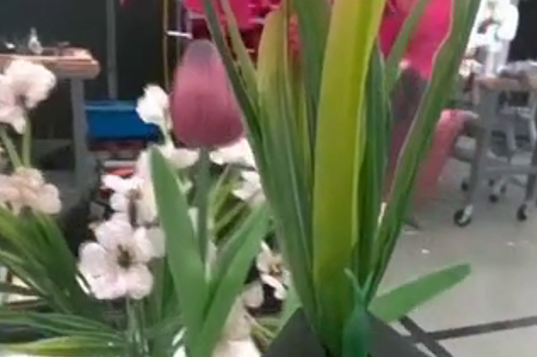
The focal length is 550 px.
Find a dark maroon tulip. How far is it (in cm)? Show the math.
Location: (208, 126)
Endpoints: (193, 41), (211, 147)
Apparent span = √((211 − 193)² + (147 − 41)²) = 108 px
True span ≈ 4.7 cm
Depth = focal length × true span / apparent span = 550 × 4.7 / 108 = 23.9 cm
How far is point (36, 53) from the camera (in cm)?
246.2
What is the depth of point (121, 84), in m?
4.052
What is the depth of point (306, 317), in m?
0.098
